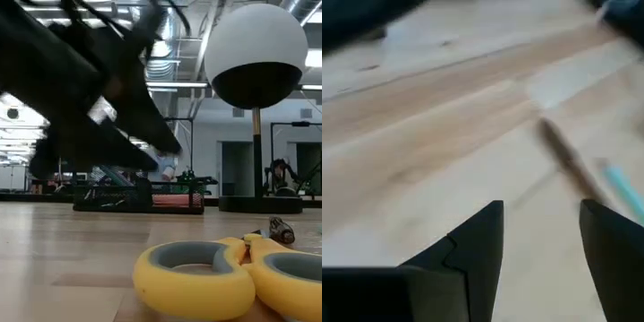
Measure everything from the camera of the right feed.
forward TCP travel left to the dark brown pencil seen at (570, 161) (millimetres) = 120
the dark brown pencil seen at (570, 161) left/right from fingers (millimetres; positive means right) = 31
